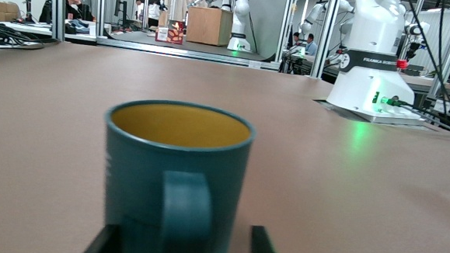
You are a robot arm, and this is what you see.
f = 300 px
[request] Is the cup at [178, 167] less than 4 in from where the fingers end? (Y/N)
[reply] Y
